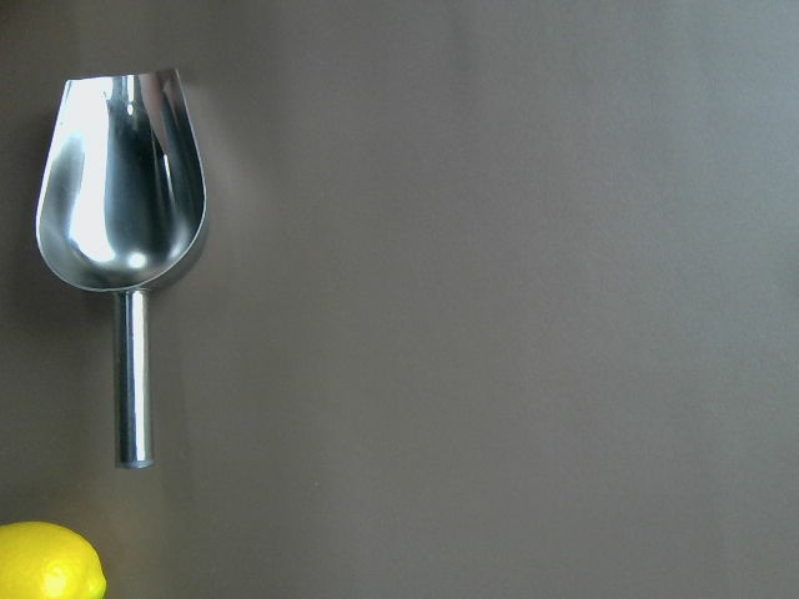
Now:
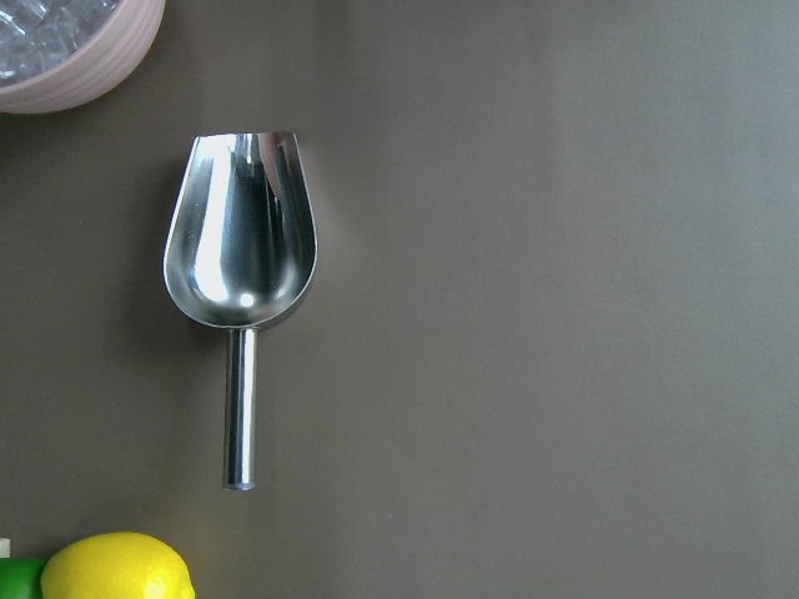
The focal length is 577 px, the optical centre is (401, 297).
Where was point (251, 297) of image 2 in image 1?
[142, 257]
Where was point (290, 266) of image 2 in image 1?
[182, 220]
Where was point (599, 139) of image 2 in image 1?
[523, 54]
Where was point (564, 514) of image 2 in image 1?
[504, 468]
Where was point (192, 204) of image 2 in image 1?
[69, 157]
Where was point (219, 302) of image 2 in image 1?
[103, 264]
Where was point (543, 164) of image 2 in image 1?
[462, 87]
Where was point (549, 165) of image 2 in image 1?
[469, 88]
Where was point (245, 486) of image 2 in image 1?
[140, 463]
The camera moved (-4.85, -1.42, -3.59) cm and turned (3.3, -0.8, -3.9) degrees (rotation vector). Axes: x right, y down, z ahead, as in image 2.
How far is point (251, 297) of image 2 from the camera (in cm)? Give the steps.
In image 1: (142, 257)
Lens distortion: small
With the camera's turn undone = (142, 257) rotated by (-3.3, 0.8, 3.9) degrees = (155, 273)
Disparity in x = 155 - 251 = -96 px
Pixels from centre = 155 - 401 = -246 px
Depth = (focal length · move right - pixels from centre · move ahead) / disparity = (577 · (-4.85) - (-246) · (-3.59)) / (-96) = (-2798.45 - 883.14) / (-96) = -3681.59 / (-96) = 38.3 cm
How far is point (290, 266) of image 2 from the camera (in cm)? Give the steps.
In image 1: (182, 220)
Lens distortion: small
With the camera's turn undone = (182, 220) rotated by (-3.3, 0.8, 3.9) degrees = (197, 240)
Disparity in x = 197 - 290 = -93 px
Pixels from centre = 197 - 401 = -204 px
Depth = (focal length · move right - pixels from centre · move ahead) / disparity = (577 · (-4.85) - (-204) · (-3.59)) / (-93) = (-2798.45 - 732.36) / (-93) = -3530.81 / (-93) = 38.0 cm
